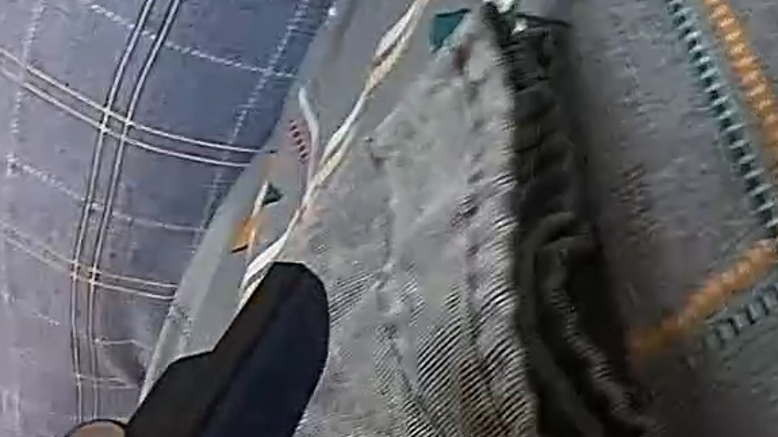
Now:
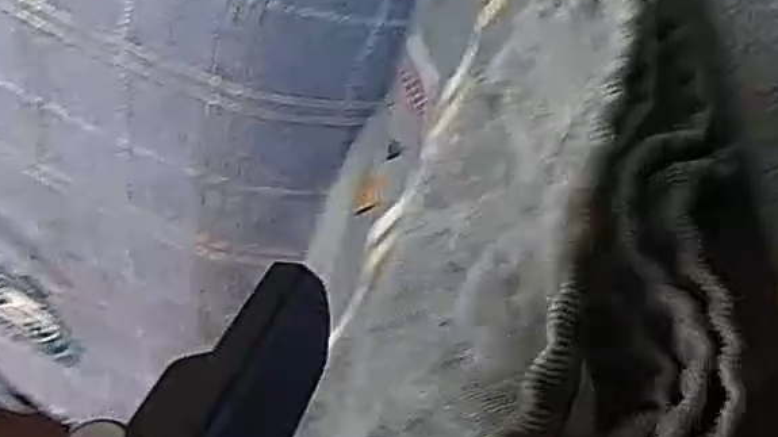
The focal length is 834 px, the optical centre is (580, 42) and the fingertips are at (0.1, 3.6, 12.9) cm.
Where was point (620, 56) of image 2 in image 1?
[501, 138]
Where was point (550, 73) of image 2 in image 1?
[433, 143]
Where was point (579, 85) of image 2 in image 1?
[460, 159]
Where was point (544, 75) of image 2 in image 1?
[428, 144]
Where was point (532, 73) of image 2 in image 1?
[416, 141]
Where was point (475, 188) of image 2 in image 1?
[356, 238]
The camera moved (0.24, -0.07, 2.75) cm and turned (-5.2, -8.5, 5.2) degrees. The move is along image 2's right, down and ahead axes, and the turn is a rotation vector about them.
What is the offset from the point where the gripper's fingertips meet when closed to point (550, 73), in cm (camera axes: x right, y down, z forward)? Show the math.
In image 1: (433, 143)
Lens distortion: too large to triangulate
Estimated depth: about 19.9 cm
Right of the camera = (x - centre x) * depth / focal length = (550 - 580) * 19.9 / 834 = -0.7 cm
Down from the camera = (y - centre y) * depth / focal length = (73 - 42) * 19.9 / 834 = 0.7 cm
Offset = (right, down, depth) - fingertips = (-0.7, 0.7, 19.9) - (0.1, 3.6, 12.9) = (-0.8, -2.9, 7.0) cm
Between the fingers? no
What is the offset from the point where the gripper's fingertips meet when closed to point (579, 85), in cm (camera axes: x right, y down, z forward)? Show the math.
In image 1: (460, 159)
Lens distortion: too large to triangulate
Estimated depth: about 18.4 cm
Right of the camera = (x - centre x) * depth / focal length = (579 - 580) * 18.4 / 834 = 0.0 cm
Down from the camera = (y - centre y) * depth / focal length = (85 - 42) * 18.4 / 834 = 0.9 cm
Offset = (right, down, depth) - fingertips = (0.0, 0.9, 18.4) - (0.1, 3.6, 12.9) = (-0.1, -2.7, 5.5) cm
Between the fingers? no
